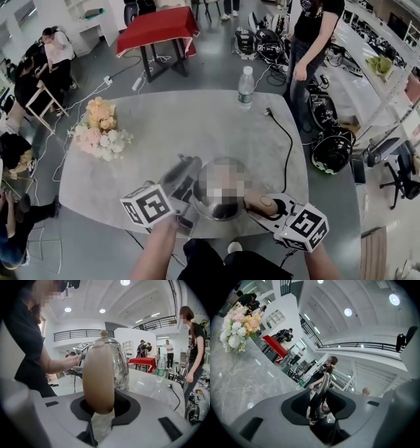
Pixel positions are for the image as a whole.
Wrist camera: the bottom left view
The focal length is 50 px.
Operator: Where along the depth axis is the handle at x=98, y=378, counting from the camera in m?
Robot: 0.06 m.
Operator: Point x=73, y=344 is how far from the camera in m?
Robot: 4.09 m.
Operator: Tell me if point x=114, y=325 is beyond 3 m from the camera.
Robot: Yes.
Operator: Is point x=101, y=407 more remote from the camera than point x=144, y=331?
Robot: No.
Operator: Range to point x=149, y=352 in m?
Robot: 2.40 m.
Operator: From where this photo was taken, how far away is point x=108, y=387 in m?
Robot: 0.06 m.
